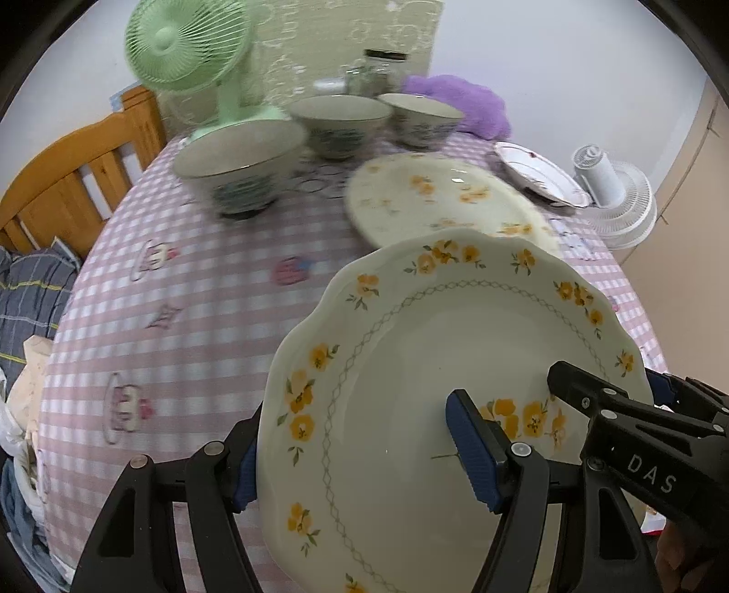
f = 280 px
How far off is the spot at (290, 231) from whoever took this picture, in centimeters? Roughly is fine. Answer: Estimated at 23 centimeters.
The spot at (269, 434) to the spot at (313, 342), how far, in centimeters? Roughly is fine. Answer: I'd say 4 centimeters.
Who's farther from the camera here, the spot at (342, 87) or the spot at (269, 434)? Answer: The spot at (342, 87) is further away.
